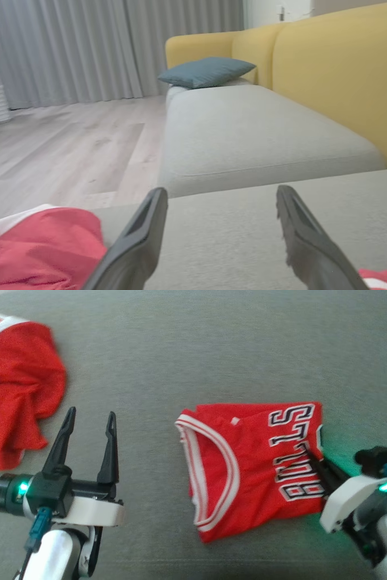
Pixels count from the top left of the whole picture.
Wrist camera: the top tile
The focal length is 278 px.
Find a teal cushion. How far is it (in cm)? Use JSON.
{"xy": [204, 71], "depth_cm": 168.2}
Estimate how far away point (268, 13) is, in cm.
249.7
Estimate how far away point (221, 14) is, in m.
3.422
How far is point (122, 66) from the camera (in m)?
3.480
